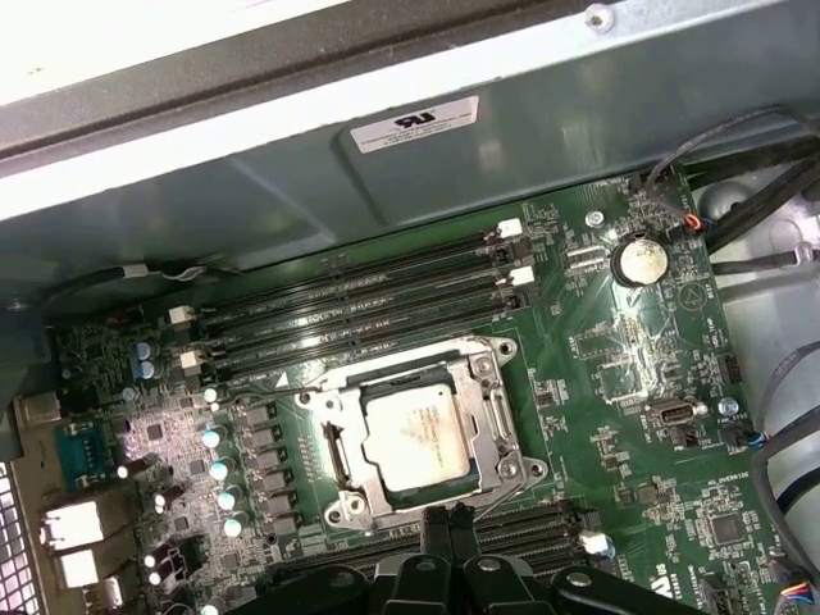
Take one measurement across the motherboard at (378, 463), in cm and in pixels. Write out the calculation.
Physical span ~ 28.0 cm
Edge pixels: (139, 517), (739, 384)
Span in pixels = sqrt((739 - 139)**2 + (517 - 384)**2) = 615 px
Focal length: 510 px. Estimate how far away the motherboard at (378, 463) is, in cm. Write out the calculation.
Distance from the camera = focal length * physical span / span in pixels = 510 * 28.0 / 615 = 23.2 cm
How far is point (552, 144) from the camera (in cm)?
16.3
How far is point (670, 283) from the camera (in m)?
0.222
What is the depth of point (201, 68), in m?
0.083
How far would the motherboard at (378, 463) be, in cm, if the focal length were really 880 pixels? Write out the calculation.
Distance from the camera = focal length * physical span / span in pixels = 880 * 28.0 / 615 = 40.1 cm
